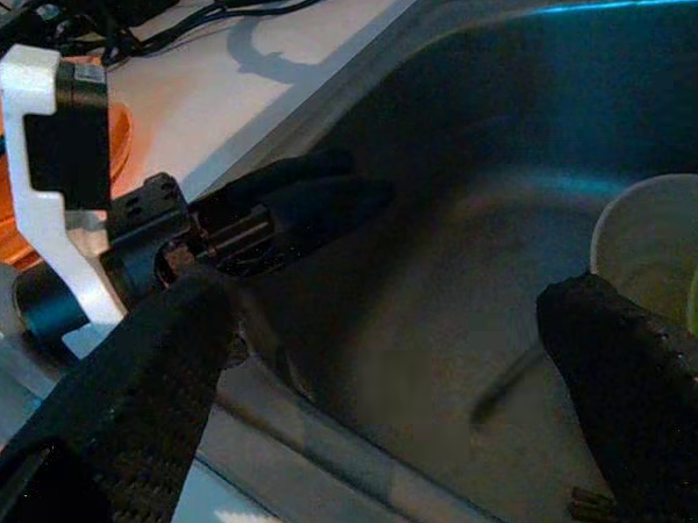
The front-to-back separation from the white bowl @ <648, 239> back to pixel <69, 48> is 206 mm.
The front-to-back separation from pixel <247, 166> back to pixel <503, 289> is 92 mm.
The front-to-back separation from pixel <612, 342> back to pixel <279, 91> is 286 mm.
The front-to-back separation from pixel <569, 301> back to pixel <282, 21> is 380 mm.
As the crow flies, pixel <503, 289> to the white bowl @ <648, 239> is 114 mm.
